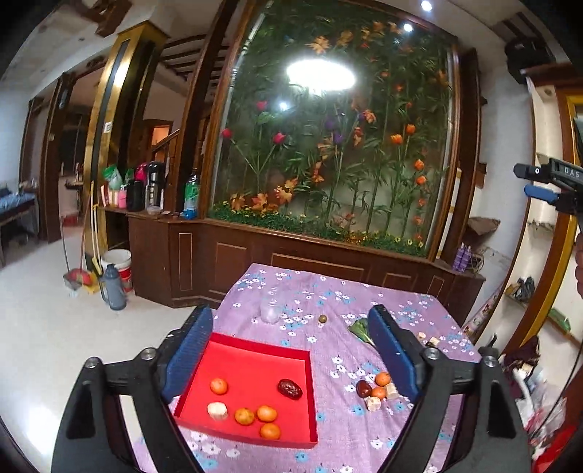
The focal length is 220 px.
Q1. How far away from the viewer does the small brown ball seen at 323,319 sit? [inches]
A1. The camera is 25.3 inches from the small brown ball seen at 323,319.

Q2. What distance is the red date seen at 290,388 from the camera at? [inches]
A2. Close to 14.6 inches.

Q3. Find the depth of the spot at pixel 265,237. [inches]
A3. The spot at pixel 265,237 sits about 61.2 inches away.

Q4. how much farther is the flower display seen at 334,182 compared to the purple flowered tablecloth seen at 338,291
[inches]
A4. The gap is 25.8 inches.

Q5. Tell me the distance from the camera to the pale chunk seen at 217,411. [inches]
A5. 11.1 inches from the camera.

